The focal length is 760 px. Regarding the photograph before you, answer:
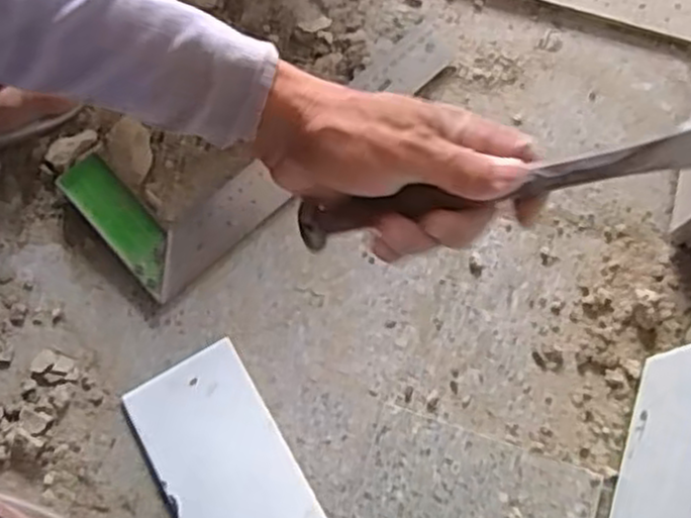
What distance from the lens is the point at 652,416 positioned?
1.658 feet

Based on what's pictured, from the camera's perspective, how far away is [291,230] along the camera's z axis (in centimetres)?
56.7

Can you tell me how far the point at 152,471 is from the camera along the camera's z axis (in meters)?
0.517

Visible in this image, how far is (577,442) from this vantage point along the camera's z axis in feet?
1.718

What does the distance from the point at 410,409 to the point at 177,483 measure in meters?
0.167

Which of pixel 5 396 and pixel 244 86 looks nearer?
pixel 244 86

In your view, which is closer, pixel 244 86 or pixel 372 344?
pixel 244 86

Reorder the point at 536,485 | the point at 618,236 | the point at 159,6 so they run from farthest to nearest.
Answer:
the point at 618,236, the point at 536,485, the point at 159,6

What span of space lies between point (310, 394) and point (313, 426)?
0.074ft

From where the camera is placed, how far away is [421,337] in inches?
21.52

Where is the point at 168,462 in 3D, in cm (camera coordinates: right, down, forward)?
(-12.2, 14.0, 51.7)

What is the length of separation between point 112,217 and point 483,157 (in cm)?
31.0

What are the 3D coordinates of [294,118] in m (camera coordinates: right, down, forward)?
(-0.024, -0.065, 0.348)

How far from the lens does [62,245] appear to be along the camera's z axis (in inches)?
22.28

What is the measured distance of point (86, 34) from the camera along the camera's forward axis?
336 mm

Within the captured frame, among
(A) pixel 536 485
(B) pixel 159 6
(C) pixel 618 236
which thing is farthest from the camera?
(C) pixel 618 236

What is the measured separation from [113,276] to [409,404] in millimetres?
238

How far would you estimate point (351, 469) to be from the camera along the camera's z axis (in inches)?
20.56

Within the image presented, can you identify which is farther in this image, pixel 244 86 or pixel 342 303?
pixel 342 303

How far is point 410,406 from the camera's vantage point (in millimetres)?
531

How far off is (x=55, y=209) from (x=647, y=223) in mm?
446

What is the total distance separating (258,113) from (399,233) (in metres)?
0.089

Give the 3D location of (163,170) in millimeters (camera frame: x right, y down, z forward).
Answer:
(-139, -68, 572)
